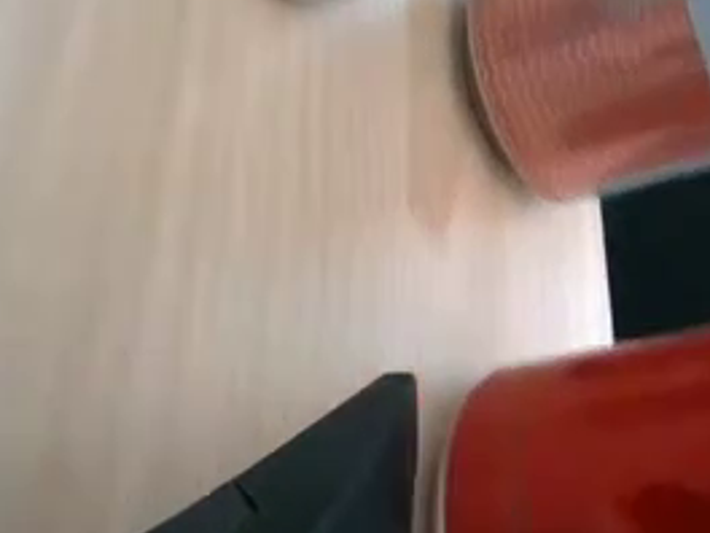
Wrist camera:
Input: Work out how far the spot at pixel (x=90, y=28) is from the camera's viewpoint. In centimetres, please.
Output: 12.5 centimetres
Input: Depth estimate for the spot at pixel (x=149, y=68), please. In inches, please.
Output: 5.2 inches
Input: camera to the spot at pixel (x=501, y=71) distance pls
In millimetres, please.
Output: 197 millimetres
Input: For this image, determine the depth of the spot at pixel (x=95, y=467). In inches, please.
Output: 4.4 inches
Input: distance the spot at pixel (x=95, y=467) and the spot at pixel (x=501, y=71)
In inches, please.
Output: 5.0 inches
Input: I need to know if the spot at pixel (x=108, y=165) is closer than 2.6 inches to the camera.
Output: No
